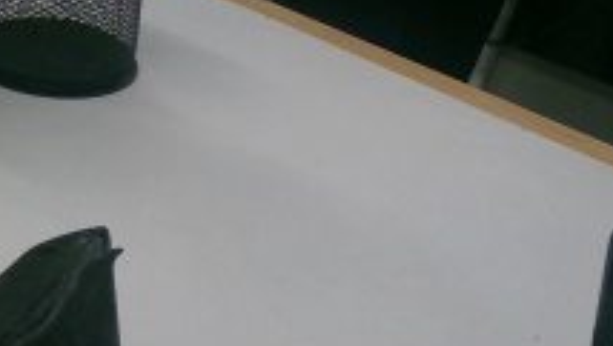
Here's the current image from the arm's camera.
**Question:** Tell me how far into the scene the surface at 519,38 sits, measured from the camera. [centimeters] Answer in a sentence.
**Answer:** In camera coordinates, the surface at 519,38 has a depth of 166.4 centimeters.

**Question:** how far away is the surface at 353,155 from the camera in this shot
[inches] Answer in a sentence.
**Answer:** The depth of the surface at 353,155 is 12.6 inches.

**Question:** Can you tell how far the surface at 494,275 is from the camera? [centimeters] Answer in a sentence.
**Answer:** The surface at 494,275 is at a depth of 26.0 centimeters.

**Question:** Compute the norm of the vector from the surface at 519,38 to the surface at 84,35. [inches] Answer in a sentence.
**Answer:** distance from the surface at 519,38 to the surface at 84,35 is roughly 61.1 inches

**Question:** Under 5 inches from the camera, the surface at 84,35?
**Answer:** no

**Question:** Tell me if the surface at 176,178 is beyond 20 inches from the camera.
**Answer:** no

